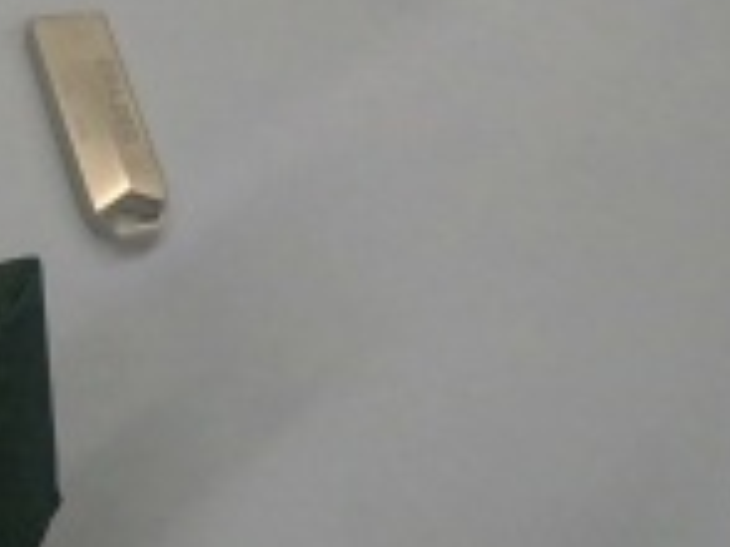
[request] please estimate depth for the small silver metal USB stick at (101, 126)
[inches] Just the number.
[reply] 6.4
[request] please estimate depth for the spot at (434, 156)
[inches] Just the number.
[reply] 7.5
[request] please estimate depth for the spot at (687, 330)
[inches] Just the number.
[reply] 7.8
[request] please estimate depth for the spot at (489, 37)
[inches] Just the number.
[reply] 8.2
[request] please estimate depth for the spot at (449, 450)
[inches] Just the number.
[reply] 6.6
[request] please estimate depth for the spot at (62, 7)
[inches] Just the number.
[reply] 6.8
